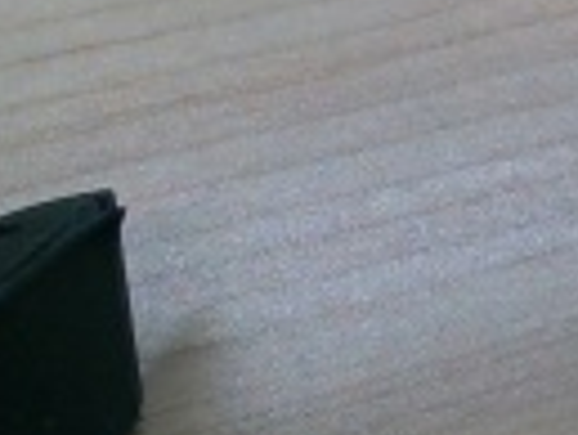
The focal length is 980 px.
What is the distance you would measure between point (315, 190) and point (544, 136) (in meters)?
0.027

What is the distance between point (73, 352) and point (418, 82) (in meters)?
0.052

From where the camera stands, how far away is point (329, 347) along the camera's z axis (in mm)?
103

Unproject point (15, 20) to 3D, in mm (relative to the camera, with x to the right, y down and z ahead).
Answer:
(-32, -24, 127)

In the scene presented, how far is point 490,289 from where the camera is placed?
0.334ft

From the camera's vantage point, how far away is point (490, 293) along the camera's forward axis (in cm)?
10.2

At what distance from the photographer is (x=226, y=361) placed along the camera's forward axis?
0.342 feet

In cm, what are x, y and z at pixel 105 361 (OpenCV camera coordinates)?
(-1.5, 1.2, 8.6)

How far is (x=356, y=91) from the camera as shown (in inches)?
4.51

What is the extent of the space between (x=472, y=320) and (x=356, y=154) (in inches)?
0.93

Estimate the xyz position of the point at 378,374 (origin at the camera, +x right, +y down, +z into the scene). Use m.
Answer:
(0.010, 0.016, 0.101)

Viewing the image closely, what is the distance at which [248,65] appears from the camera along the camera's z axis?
0.389 feet

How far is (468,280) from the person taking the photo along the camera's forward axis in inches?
4.05

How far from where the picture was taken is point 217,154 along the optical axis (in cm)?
11.4

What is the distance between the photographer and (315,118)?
4.49 inches
